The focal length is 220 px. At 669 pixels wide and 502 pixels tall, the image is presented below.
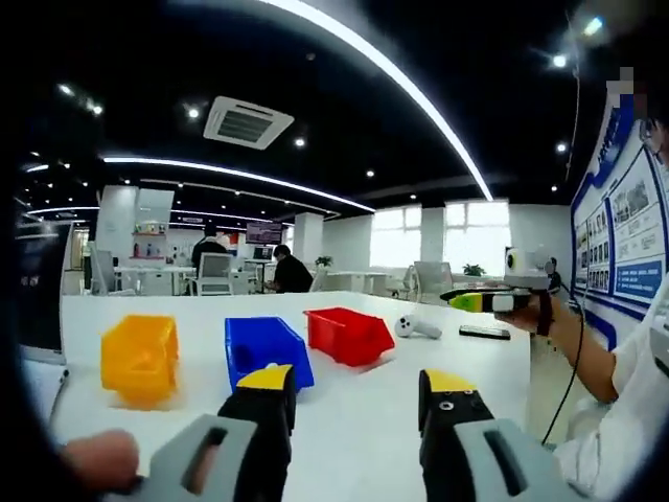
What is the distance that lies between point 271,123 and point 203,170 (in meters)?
2.437

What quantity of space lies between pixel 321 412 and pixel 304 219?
5.816 meters

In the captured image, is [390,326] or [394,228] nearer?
[390,326]

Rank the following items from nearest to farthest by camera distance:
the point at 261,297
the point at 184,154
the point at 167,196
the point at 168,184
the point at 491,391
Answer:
the point at 491,391 → the point at 261,297 → the point at 184,154 → the point at 167,196 → the point at 168,184

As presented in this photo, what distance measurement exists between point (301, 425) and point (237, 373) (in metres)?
0.100

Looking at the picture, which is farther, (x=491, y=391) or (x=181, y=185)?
(x=181, y=185)

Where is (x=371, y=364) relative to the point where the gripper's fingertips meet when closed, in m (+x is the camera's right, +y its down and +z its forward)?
(0.047, 0.134, 0.274)

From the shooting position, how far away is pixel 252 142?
225.8cm

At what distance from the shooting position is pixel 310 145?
9.569 ft

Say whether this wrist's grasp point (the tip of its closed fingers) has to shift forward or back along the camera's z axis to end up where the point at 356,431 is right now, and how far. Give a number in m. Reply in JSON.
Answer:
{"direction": "forward", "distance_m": 0.081}

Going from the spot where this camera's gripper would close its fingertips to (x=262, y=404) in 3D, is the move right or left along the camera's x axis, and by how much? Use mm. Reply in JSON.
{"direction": "left", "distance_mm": 32}

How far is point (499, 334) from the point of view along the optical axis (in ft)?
1.733

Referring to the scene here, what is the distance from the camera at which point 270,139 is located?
7.345 feet

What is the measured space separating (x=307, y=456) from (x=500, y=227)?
4.782 meters

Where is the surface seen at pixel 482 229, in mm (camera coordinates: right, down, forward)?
(2762, -810, 3915)

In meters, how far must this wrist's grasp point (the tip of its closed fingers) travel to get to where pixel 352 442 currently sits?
0.150

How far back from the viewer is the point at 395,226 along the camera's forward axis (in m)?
5.289

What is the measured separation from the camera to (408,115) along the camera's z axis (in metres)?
2.105

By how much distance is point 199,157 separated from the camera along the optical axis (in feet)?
8.916

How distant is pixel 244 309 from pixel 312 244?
5.231 meters

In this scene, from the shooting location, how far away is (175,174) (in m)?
3.162

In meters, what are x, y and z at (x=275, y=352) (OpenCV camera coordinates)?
(-0.137, 0.158, 0.379)

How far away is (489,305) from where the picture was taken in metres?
0.257

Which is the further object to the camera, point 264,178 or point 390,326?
point 264,178

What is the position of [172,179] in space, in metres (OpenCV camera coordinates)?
(-3.787, -1.930, 3.343)

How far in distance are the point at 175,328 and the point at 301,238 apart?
18.465ft

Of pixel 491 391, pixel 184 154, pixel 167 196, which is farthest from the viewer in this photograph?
pixel 167 196
